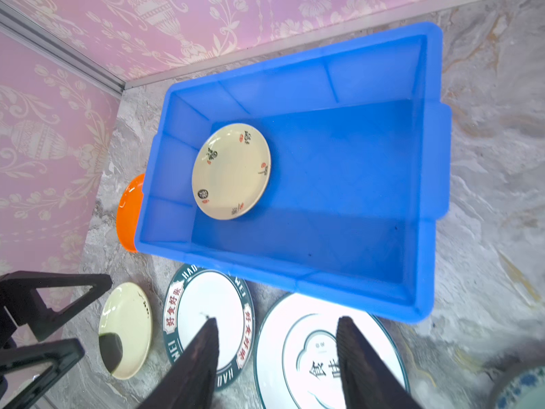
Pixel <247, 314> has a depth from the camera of thirty-three centimetres.
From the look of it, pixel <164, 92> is fifty-four centimetres from the camera.
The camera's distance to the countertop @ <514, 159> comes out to twenty-three centimetres.
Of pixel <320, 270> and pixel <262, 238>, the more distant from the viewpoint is pixel <262, 238>.
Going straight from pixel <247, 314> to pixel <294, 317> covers seven centimetres.
